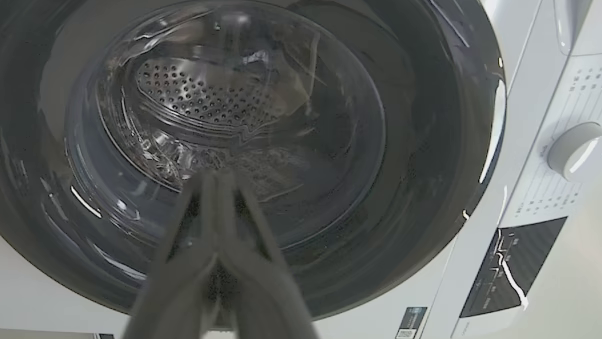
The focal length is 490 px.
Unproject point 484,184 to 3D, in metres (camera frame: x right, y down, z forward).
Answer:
(0.178, 0.014, 0.525)

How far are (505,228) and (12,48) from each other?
1.809 feet

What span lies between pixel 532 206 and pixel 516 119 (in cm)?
12.3

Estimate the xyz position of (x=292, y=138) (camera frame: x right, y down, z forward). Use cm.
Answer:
(-1.1, -3.3, 52.7)

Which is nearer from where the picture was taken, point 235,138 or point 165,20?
point 165,20

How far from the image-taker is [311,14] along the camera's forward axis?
41.6 cm

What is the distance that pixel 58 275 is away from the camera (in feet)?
1.800

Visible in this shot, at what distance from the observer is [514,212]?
59.5 centimetres

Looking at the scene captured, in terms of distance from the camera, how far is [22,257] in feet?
1.729

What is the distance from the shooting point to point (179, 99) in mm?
498

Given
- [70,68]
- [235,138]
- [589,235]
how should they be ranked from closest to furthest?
[70,68], [235,138], [589,235]

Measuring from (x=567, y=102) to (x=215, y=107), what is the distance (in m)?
0.343

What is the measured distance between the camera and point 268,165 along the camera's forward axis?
21.55 inches

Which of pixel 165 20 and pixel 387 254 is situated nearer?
pixel 165 20

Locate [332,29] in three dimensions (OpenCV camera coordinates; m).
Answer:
(0.025, -0.119, 0.425)

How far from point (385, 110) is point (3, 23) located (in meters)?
0.343

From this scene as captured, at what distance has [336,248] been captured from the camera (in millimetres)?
568

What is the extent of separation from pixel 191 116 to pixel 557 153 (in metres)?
0.376

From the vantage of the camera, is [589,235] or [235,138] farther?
[589,235]

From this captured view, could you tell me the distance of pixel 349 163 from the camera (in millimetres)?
525

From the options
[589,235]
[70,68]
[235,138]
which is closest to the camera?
[70,68]

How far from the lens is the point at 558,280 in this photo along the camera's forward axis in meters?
0.754

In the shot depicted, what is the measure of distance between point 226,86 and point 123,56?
0.105m
